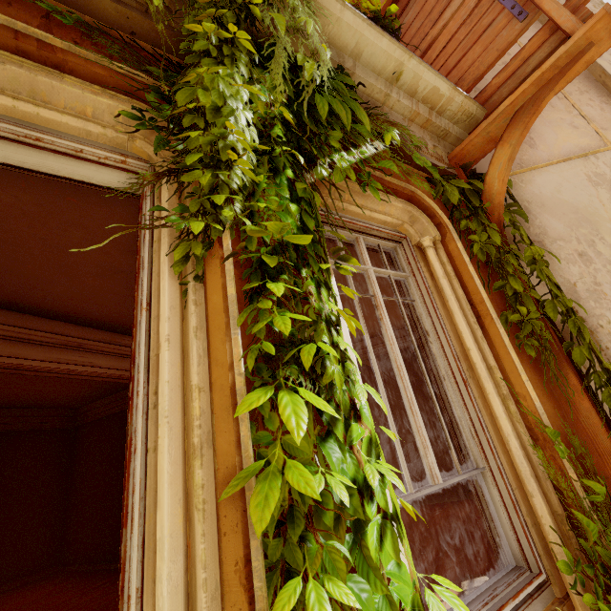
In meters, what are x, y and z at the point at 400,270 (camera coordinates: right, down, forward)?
(0.90, -0.33, 2.90)

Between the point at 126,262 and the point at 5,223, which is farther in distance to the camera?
the point at 126,262

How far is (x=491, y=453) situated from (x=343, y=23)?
3331mm

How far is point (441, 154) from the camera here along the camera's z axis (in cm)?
325

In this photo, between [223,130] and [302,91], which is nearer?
[223,130]

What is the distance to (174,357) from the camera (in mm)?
1232

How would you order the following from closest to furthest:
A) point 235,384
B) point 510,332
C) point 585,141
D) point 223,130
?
1. point 235,384
2. point 223,130
3. point 510,332
4. point 585,141

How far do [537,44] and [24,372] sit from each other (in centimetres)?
686

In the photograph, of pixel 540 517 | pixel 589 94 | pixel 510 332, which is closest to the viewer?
pixel 540 517

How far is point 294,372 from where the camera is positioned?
119cm

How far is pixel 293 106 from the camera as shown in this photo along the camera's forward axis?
2088mm

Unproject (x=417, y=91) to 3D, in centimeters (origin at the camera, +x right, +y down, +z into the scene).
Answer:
(105, -201, 286)

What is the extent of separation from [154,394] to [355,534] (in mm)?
904

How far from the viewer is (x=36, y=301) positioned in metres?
3.88

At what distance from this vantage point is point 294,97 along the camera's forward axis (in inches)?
83.3

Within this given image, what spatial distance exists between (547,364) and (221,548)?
2720 mm

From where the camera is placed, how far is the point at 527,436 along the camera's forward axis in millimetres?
2158

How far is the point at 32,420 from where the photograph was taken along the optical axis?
8055mm

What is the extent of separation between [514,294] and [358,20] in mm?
2508

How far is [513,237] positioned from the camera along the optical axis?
10.2ft

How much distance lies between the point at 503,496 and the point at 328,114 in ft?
9.73

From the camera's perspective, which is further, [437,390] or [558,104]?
[558,104]

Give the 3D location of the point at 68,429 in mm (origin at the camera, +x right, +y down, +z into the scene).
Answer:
(-6801, 3544, 8758)
